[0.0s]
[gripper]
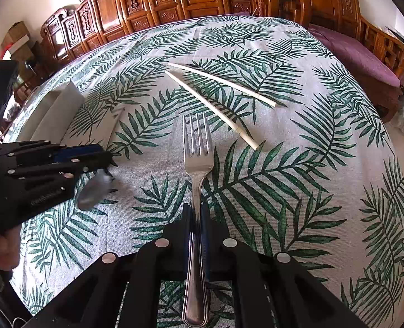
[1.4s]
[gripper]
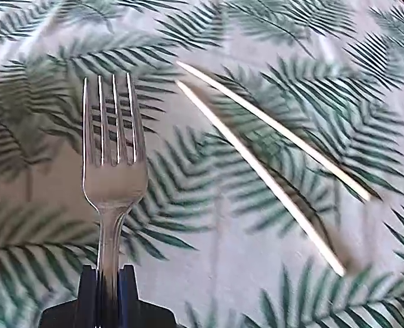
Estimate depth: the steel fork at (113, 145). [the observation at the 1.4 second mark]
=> 15.2 centimetres
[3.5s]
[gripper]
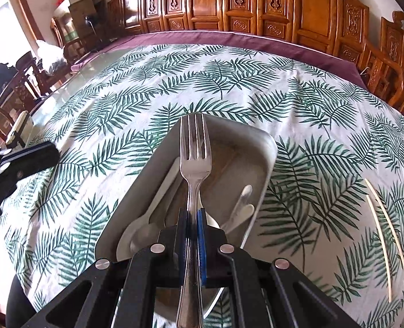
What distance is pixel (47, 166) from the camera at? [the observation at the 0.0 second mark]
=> 9.1 centimetres
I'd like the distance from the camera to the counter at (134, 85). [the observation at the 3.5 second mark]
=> 38.2 centimetres
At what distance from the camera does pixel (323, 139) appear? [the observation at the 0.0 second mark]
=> 14.0 centimetres
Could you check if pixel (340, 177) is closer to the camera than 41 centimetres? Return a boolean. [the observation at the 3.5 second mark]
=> true
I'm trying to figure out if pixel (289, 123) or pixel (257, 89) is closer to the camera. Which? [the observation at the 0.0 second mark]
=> pixel (289, 123)
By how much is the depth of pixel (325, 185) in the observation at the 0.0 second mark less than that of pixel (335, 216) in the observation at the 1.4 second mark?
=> 11.3 centimetres
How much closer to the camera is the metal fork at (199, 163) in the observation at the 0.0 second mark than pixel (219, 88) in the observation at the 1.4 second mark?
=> 15.2 centimetres
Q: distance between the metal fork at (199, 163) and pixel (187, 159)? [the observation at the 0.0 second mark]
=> 1.1 centimetres
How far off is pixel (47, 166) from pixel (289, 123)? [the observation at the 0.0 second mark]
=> 22.0 centimetres
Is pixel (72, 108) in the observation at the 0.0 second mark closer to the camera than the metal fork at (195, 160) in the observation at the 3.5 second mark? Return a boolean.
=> false
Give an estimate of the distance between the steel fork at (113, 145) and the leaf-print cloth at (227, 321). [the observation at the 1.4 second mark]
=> 11.3 centimetres
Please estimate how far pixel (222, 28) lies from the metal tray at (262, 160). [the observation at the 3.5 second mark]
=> 113.0 centimetres
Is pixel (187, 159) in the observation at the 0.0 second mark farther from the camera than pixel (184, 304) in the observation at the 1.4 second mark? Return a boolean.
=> false
